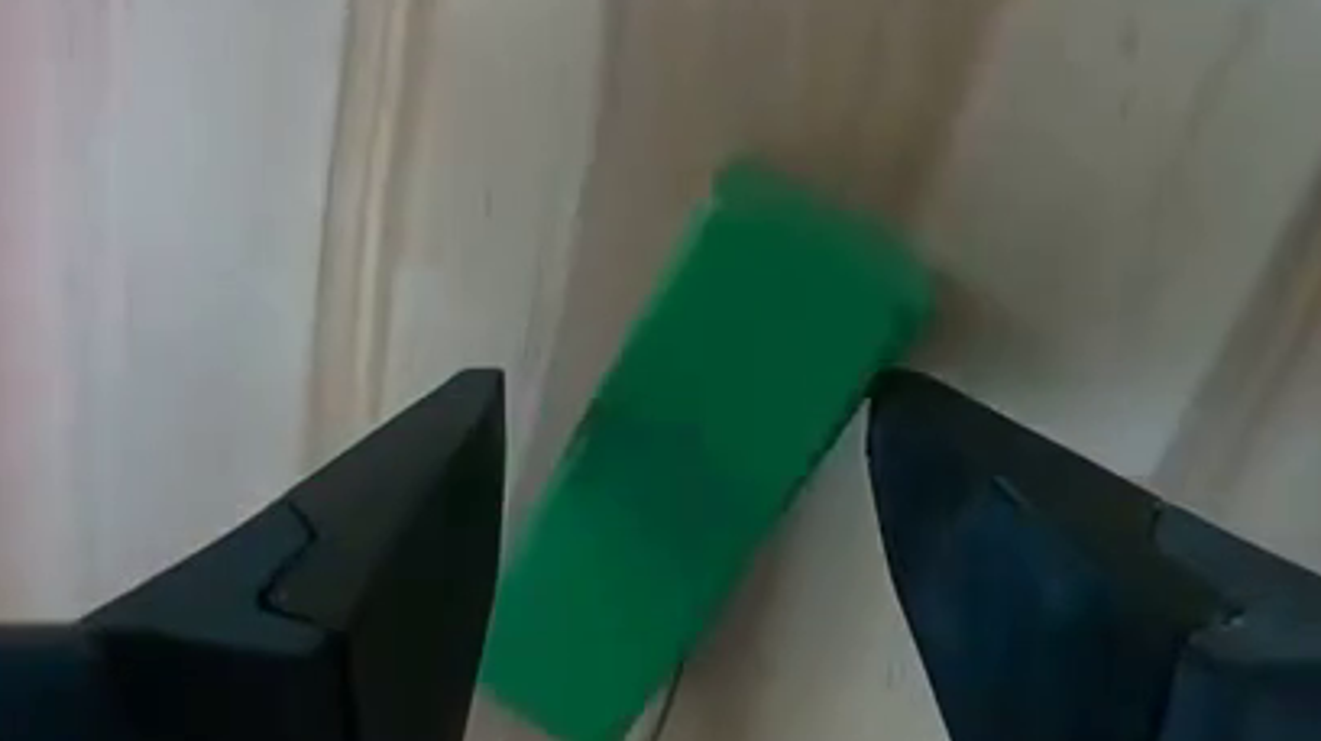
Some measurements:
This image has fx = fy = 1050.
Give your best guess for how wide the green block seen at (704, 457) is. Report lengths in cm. 2.4 cm
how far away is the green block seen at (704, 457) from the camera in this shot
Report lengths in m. About 0.112 m.
